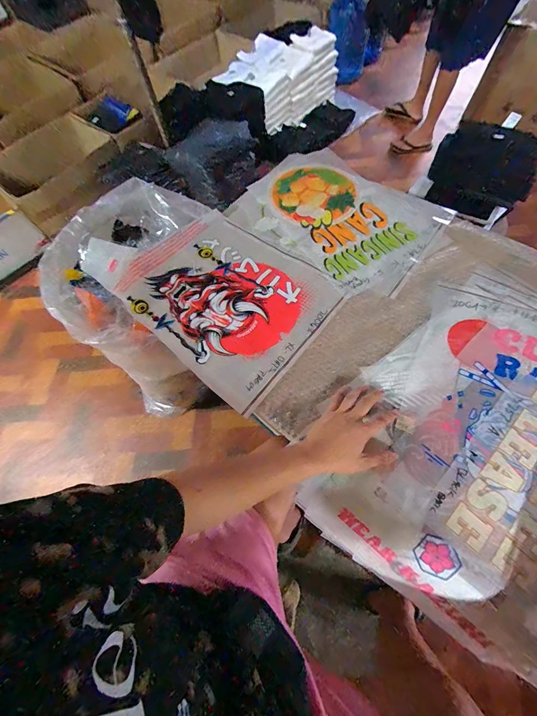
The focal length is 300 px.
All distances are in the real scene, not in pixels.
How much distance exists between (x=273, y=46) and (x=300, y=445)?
97.71 inches

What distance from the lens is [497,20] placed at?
4.848 feet

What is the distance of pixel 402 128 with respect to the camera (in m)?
1.993

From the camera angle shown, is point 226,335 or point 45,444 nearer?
point 226,335

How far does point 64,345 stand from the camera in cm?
147.6

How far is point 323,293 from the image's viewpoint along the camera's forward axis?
24.86 inches

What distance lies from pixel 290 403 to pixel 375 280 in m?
0.324

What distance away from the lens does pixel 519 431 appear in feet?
1.570

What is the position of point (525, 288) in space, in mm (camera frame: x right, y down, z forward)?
(514, -138, 610)

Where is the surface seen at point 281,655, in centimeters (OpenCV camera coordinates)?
(1.9, 43.0, 44.1)

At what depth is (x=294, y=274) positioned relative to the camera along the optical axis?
26.12 inches

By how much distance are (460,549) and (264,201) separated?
2.626 ft

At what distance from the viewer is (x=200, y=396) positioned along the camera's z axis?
119.1 cm

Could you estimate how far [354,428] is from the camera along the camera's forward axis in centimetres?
46.8

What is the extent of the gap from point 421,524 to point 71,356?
154.8cm

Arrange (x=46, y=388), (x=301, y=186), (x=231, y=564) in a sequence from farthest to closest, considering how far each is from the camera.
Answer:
(x=46, y=388) > (x=301, y=186) > (x=231, y=564)

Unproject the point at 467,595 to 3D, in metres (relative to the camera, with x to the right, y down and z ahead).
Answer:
(0.265, 0.316, 0.405)

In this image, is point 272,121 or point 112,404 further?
point 272,121

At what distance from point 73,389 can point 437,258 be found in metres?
1.492

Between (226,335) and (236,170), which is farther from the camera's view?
(236,170)

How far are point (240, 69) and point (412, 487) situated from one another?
8.005 ft

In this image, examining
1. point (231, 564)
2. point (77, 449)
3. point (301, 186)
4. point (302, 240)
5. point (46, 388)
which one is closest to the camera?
point (231, 564)

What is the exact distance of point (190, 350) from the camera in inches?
22.98
